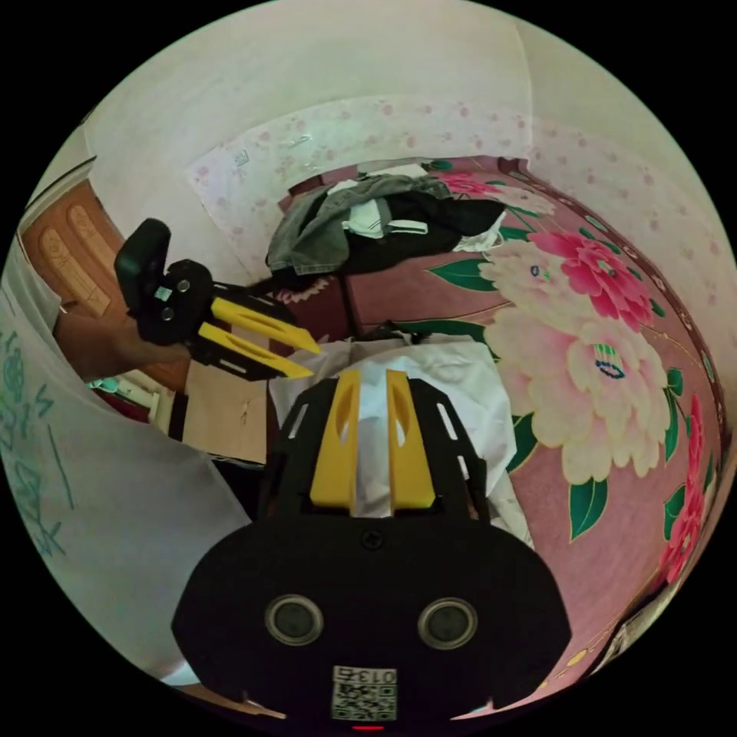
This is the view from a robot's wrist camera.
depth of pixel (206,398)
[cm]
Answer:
167.2 cm
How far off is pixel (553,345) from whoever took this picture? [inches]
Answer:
16.3 in
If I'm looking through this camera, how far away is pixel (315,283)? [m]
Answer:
0.639 m
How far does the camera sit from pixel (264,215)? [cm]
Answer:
148.2 cm
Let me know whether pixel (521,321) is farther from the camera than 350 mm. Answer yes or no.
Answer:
yes
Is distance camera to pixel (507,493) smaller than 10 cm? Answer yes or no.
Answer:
no
